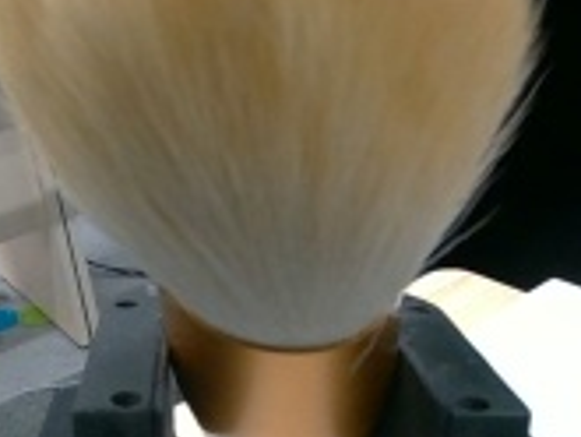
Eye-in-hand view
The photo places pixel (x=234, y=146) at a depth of 6.2 centimeters.
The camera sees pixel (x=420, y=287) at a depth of 61.9 centimeters.
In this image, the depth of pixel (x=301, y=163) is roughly 6.3 centimeters.
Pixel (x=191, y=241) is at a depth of 6.8 centimeters.
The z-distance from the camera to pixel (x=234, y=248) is 6.9 centimeters.
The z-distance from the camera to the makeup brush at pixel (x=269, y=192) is 6.5 centimeters.
